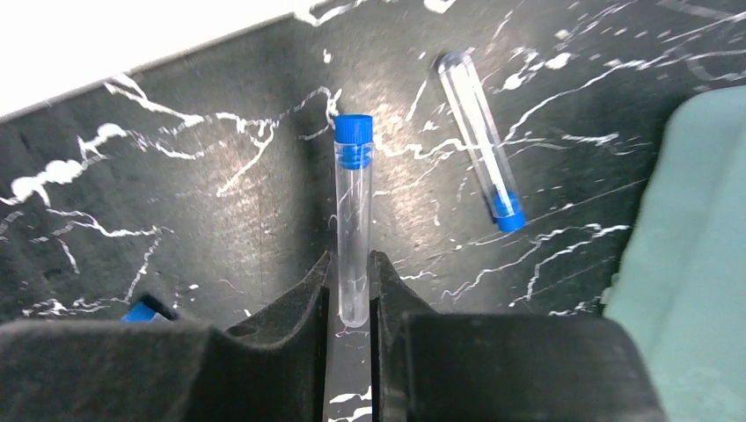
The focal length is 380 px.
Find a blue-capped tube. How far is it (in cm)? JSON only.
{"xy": [353, 136], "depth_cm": 12.3}
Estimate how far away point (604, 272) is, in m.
0.206
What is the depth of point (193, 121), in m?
0.155
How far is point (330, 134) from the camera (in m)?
0.164
